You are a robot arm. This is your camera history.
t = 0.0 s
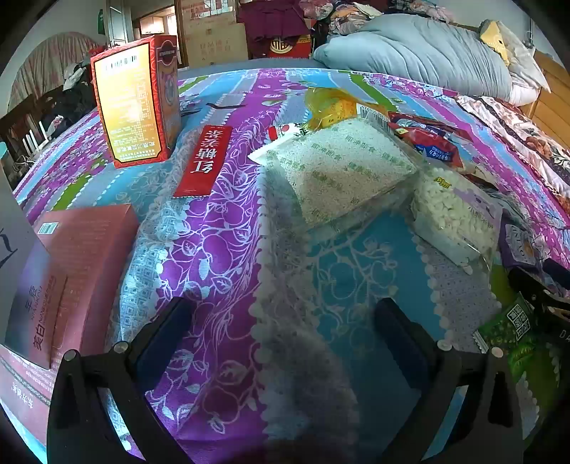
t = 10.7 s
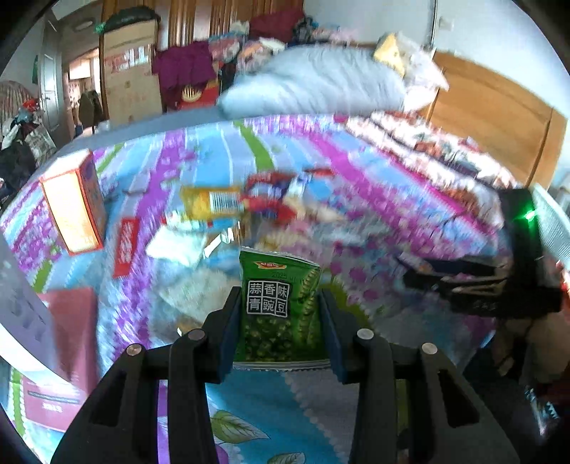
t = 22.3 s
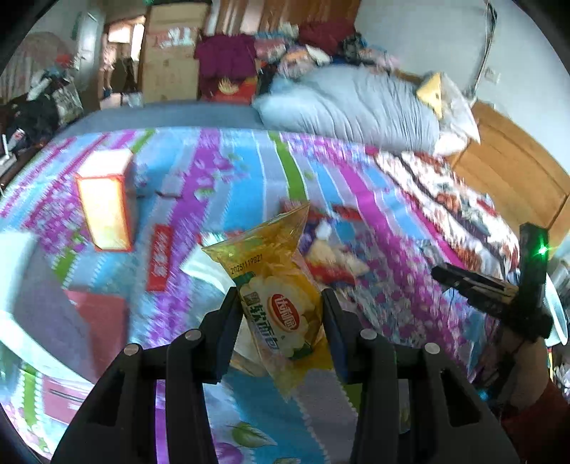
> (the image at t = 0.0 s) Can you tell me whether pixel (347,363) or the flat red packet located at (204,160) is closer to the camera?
Pixel (347,363).
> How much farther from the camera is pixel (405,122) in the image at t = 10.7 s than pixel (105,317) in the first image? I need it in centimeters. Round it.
57 centimeters.
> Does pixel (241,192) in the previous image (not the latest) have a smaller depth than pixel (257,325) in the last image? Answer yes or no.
No.
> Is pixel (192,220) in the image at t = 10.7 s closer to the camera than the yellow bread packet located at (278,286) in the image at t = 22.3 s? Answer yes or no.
No.
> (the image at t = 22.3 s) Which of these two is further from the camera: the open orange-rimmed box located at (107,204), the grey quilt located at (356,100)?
The grey quilt.
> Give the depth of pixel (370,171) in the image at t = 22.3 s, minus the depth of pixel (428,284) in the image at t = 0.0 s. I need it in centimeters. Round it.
60 centimeters.
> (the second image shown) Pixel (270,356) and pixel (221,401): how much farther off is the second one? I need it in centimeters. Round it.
4 centimeters.
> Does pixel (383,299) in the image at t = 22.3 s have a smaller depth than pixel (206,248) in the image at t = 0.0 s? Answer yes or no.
No.
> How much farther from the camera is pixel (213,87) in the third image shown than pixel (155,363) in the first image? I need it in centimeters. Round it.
116 centimeters.
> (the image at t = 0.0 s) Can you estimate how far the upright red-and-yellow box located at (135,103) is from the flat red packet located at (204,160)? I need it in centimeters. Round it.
10 centimeters.
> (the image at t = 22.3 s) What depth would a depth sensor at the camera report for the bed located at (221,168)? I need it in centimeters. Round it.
51 centimeters.
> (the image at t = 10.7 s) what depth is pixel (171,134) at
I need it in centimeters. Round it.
62 centimeters.
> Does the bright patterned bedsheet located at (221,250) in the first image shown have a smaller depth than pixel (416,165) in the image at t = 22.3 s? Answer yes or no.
Yes.
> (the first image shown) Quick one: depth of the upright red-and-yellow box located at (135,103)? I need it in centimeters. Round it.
14 centimeters.
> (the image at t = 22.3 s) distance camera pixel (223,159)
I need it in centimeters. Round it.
54 centimeters.
